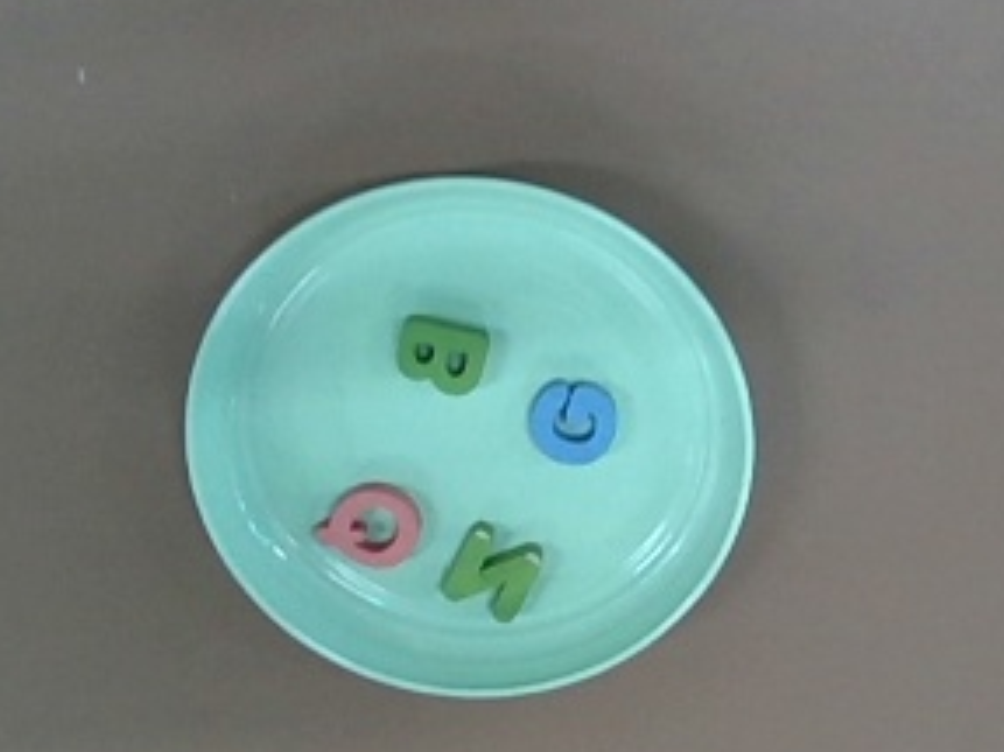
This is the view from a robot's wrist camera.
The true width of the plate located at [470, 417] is 7.7 in.
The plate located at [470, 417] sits 19.5 in from the camera.
